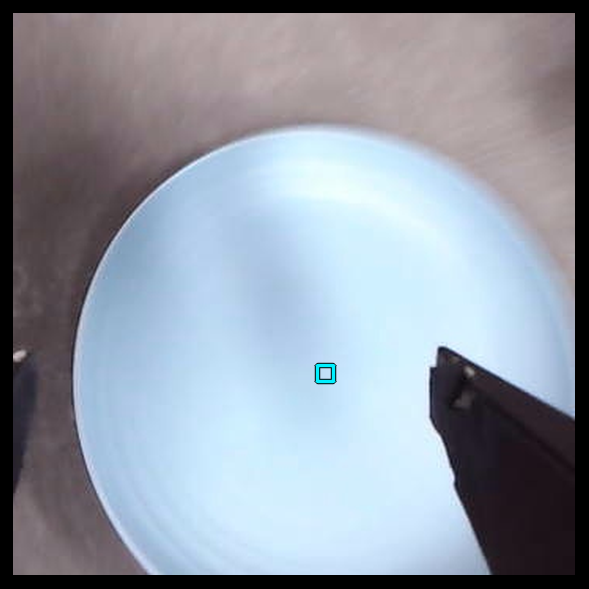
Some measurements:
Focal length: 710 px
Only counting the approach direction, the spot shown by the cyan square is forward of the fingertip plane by 133 mm.
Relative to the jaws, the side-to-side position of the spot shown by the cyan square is 36 mm right.
